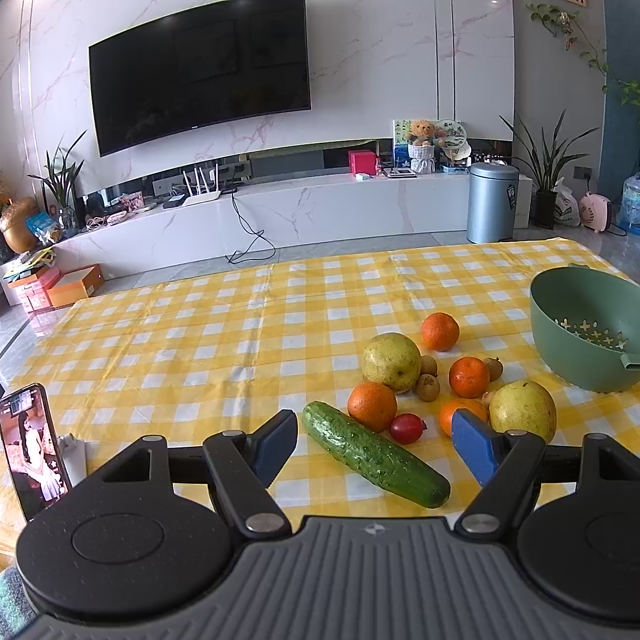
Q: Edge to edge, how wide is the cucumber? No need to be exact.
A: Approx. 37 mm.
